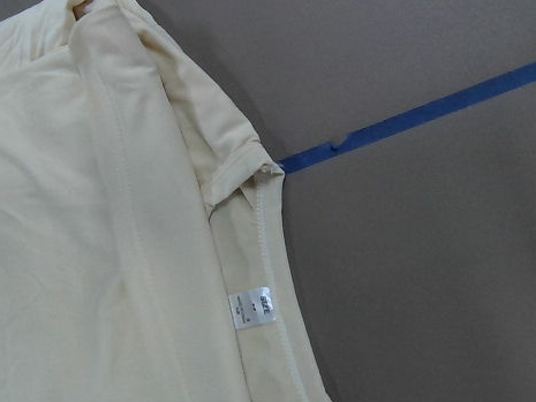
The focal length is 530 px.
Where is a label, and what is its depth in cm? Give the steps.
Position in the image: (251, 308)
Edges: (231, 313), (272, 303)
Apparent span = sqrt((272 - 231)^2 + (313 - 303)^2) = 42 px
Physical span: about 2.5 cm
Depth = focal length * physical span / apparent span = 530 * 2.5 / 42 = 31.5 cm
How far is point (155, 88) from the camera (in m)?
0.35
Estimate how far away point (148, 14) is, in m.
0.37
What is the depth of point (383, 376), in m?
0.29
